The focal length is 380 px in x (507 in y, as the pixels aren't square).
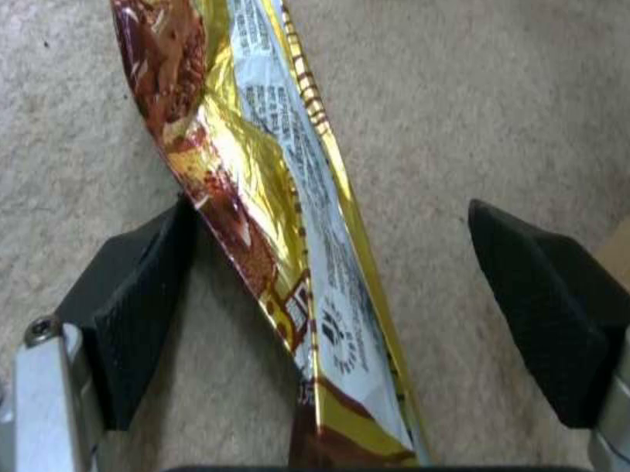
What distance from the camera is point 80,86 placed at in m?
0.146

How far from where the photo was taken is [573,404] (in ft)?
0.285

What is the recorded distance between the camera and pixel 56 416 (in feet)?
0.205

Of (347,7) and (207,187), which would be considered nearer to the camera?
(207,187)

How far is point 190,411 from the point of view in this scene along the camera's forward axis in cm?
11.6

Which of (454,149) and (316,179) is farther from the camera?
(454,149)

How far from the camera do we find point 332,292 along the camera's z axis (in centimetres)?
10.9

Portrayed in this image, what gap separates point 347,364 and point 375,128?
100 mm

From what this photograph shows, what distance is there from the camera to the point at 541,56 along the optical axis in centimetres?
22.5

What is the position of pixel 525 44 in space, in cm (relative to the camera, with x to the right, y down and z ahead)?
(12.8, -8.7, 22.6)

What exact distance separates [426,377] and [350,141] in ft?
0.263

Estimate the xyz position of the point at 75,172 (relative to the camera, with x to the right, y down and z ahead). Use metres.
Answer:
(-0.086, -0.017, 0.133)

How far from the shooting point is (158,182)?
0.455 feet

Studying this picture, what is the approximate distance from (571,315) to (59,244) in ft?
0.489

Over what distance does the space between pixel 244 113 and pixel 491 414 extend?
0.395 ft

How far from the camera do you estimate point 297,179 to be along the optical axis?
12.5 cm

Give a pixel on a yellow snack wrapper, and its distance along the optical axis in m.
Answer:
(261, 181), 0.121 m

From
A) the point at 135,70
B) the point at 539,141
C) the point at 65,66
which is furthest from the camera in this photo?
the point at 539,141
